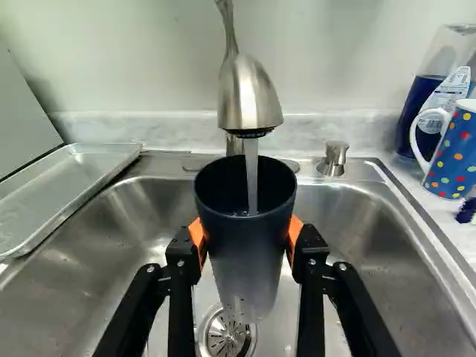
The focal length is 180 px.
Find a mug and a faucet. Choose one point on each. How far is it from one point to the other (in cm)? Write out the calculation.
Mug: pixel (450, 172), depth ≈ 28.2 cm
Faucet: pixel (331, 165), depth ≈ 36.6 cm
Gap across the image ≈ 15.9 cm
Depth gap = 36.6 − 28.2 = 8.4 cm
Straight-line distance = √(gap across the image² + depth gap²) = √(15.9² + 8.4²) = 18.0 cm
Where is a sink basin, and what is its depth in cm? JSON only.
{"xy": [62, 293], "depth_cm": 27.2}
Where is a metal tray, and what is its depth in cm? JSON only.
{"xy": [43, 193], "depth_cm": 36.0}
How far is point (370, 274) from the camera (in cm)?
33.8
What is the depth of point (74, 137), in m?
0.494
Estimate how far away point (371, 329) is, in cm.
8.4
